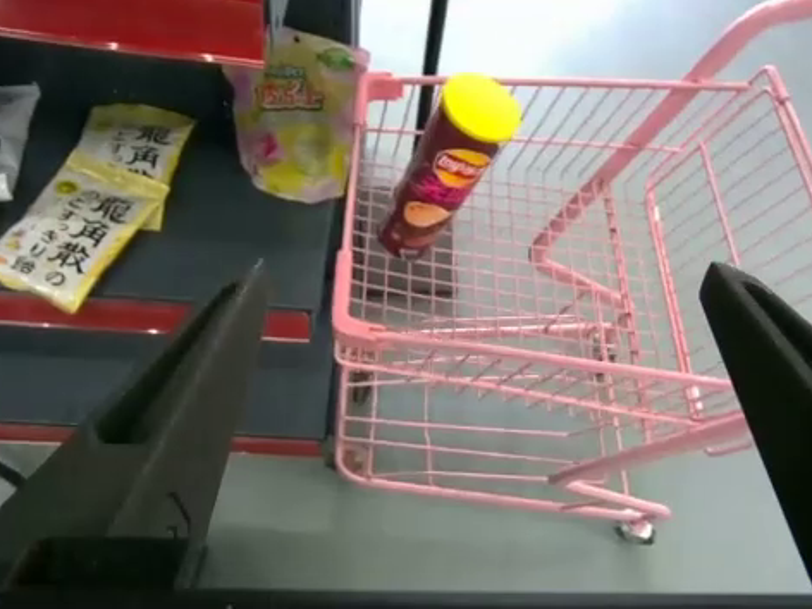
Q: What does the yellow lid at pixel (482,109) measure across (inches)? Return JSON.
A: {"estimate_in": 2.7}
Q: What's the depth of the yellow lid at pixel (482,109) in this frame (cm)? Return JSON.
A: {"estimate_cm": 46.5}
